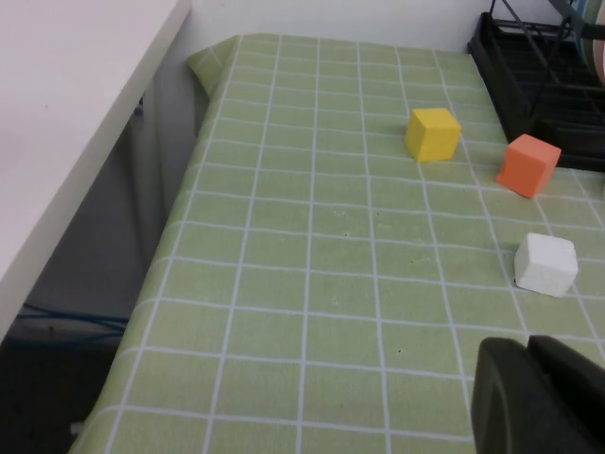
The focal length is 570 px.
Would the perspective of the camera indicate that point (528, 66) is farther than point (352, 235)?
Yes

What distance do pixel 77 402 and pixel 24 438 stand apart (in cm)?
12.0

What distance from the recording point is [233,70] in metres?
0.680

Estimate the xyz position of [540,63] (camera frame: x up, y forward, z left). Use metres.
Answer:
(0.212, 0.711, -0.298)

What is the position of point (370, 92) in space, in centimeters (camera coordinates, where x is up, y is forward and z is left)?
(16.5, 66.1, -8.2)

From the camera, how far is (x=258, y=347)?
36.0cm

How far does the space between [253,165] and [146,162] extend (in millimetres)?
409

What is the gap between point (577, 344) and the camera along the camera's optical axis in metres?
0.382

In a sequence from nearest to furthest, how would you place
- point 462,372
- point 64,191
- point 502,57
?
1. point 462,372
2. point 64,191
3. point 502,57

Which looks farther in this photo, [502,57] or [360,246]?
[502,57]

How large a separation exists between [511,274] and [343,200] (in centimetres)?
14.7

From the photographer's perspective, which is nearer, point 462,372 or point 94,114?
point 462,372

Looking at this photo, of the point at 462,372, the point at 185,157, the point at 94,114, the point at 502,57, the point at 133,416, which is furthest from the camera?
the point at 185,157

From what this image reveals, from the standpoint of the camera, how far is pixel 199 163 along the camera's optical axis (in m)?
0.522

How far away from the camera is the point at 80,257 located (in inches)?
41.94

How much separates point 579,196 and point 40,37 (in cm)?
55.8

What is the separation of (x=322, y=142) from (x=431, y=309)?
23.1 cm

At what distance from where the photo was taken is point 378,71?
2.324 ft

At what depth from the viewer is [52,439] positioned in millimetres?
1178

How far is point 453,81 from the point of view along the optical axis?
2.294ft

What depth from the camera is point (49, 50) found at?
579 mm

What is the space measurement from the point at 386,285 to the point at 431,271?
1.58 inches

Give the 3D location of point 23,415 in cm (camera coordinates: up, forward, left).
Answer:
(-38.1, 121.2, 58.1)
